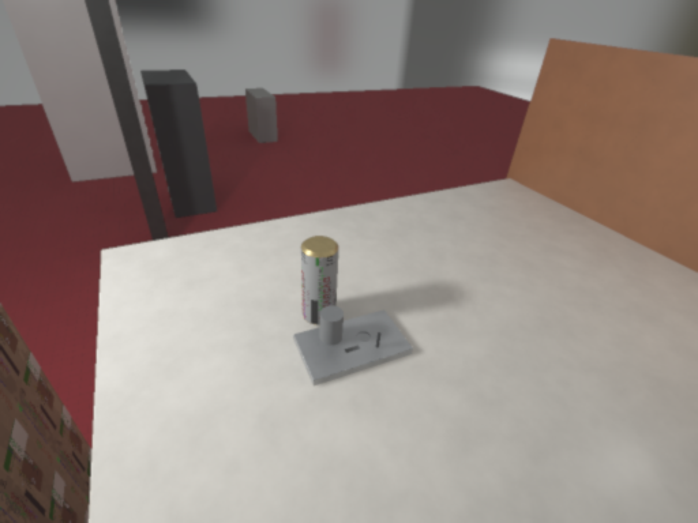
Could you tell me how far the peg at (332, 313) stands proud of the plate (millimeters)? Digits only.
46
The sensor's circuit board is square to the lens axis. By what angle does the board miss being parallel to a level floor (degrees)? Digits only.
55
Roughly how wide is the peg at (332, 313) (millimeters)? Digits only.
32
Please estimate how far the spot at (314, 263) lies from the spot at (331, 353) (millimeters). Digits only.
127
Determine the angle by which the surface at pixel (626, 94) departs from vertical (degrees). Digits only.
0
